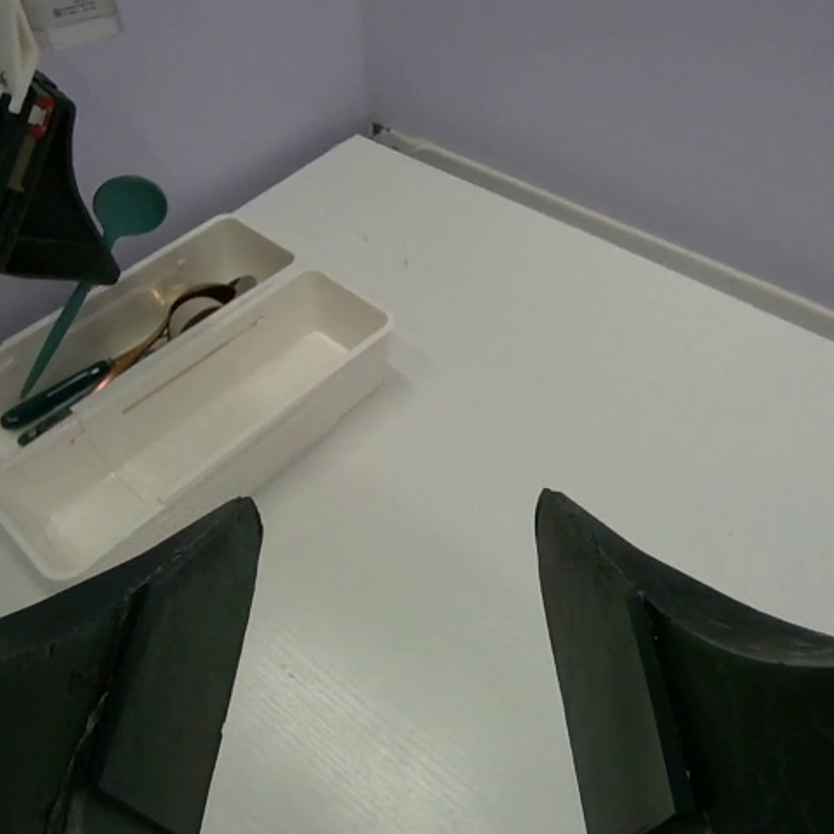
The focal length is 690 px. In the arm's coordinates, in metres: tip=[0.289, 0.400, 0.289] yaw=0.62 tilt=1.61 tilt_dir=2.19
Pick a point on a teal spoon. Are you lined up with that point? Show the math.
Teal spoon: at (129, 204)
Where the gripper would land if lowered vertically: (427, 810)
Gap right in the image ≈ -0.174 m
Gap up in the image ≈ 0.291 m
Image right, in the arm's axes = (cos(yaw), sin(yaw)) = (cos(0.62), sin(0.62)) = (0.814, 0.581)
Image up, in the arm's axes = (-sin(yaw), cos(yaw)) = (-0.581, 0.814)
Move = gap right × image right + gap up × image up = -0.174 × (0.814, 0.581) + 0.291 × (-0.581, 0.814) = (-0.311, 0.136) m
New position = tip + move = (0.289, 0.400) + (-0.311, 0.136) = (-0.022, 0.536) m
Distance to move = √((-0.311)² + 0.136²) = 0.339 m
Lined up (within 0.02 m)? 0.339 ≥ 0.02, so no
